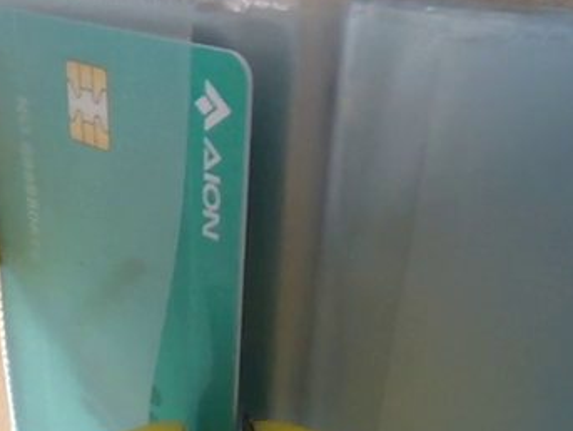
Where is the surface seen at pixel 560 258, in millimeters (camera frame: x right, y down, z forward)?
(28, 4, 72)

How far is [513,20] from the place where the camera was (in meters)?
0.069

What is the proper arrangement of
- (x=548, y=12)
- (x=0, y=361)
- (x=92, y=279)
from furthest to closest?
(x=0, y=361), (x=92, y=279), (x=548, y=12)

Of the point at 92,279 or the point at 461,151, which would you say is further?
the point at 92,279

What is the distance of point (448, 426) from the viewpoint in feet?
0.284

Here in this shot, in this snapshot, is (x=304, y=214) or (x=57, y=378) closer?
(x=304, y=214)

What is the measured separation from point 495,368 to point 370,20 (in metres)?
0.043

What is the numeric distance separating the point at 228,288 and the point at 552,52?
4.5 cm

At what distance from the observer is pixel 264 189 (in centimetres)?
8.5

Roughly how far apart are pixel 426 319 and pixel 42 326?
0.069 metres

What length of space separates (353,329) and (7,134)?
0.205ft

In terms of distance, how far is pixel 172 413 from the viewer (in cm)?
9.9

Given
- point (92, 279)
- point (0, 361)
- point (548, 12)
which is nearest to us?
point (548, 12)

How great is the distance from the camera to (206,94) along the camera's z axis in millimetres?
78

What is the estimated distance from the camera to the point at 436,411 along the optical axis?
8.6cm

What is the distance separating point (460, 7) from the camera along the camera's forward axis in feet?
0.233

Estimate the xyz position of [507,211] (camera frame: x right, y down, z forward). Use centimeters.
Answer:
(2.3, 0.0, 7.3)

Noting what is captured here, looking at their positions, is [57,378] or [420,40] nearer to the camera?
[420,40]

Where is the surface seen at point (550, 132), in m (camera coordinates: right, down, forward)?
(0.027, -0.008, 0.071)

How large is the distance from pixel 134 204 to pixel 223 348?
0.023 metres

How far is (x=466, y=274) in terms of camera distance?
77mm

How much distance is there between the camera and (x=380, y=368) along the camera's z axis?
0.288 ft

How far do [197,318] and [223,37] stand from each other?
3.7 cm
